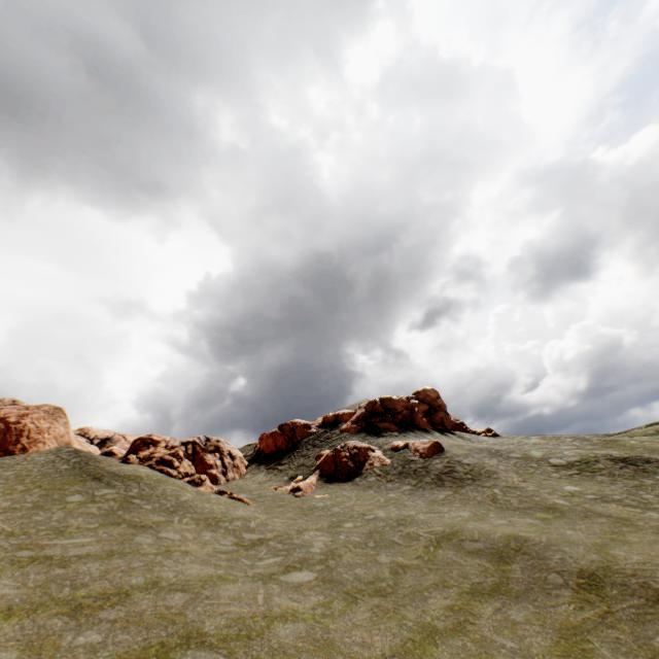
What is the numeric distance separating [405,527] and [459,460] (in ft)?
40.7

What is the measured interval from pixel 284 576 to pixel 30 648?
8192mm

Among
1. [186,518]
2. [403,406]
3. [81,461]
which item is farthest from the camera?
[403,406]

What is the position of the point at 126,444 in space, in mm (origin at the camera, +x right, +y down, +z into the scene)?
(-38381, 21668, 62188)

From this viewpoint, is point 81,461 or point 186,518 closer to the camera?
point 186,518

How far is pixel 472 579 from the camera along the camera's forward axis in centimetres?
1309

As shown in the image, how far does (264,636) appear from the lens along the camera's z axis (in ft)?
30.6

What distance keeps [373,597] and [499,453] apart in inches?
940

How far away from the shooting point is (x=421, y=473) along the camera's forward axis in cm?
2783

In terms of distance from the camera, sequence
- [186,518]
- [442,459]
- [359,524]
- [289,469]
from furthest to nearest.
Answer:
[289,469] > [442,459] > [359,524] > [186,518]

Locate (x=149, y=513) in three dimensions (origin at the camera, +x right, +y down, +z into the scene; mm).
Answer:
(-9782, 10006, 17938)

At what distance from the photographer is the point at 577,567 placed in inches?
503

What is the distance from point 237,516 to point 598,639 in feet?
55.7

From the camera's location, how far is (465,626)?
10.4 meters

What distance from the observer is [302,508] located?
934 inches

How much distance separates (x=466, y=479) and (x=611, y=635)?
16.9 metres

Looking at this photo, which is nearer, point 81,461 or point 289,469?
point 81,461

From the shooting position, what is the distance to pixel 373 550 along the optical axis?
53.2ft

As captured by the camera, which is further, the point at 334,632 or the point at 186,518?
the point at 186,518

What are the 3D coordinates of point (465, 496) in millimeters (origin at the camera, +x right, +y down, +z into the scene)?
(9549, 11711, 23062)

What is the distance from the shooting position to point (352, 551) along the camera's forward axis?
52.6ft

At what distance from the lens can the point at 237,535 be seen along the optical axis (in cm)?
1722

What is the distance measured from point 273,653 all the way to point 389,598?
517 cm
